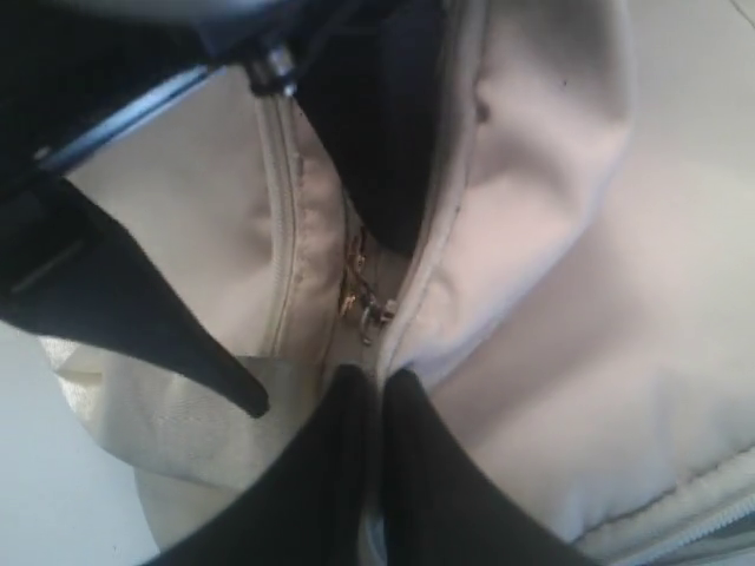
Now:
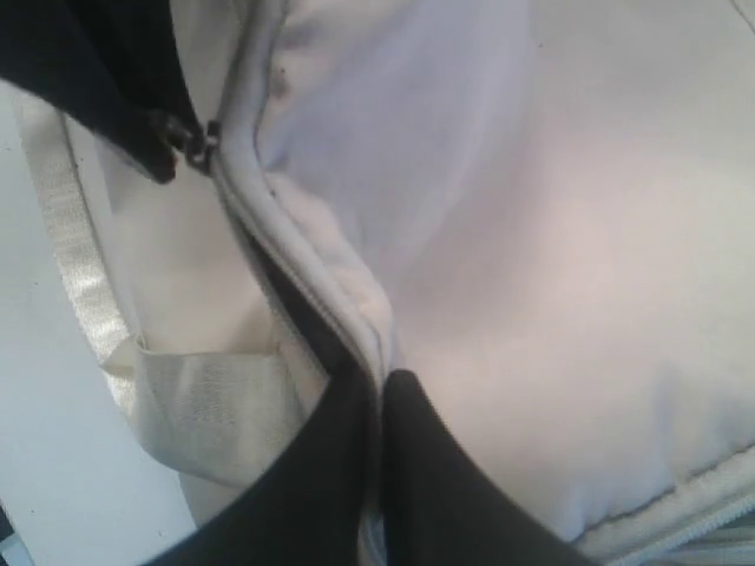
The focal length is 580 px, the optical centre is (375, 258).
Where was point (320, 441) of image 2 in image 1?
on the gripper
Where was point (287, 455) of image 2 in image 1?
on the gripper
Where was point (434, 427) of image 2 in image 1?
on the gripper
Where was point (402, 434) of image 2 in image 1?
on the gripper
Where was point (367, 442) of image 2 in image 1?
on the gripper
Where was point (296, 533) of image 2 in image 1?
on the gripper
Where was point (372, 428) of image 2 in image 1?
on the gripper
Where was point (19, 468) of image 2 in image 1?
out of view
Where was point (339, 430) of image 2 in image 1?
on the gripper
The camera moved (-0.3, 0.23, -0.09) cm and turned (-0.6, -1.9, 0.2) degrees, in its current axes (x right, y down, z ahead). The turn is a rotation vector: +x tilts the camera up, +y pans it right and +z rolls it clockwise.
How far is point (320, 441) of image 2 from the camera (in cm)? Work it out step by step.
In image 1: it moves with the camera, so can't triangulate
Depth by eye ≈ 8.7 cm
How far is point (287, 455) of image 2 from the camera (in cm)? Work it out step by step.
In image 1: it moves with the camera, so can't triangulate
Depth by eye ≈ 8.4 cm
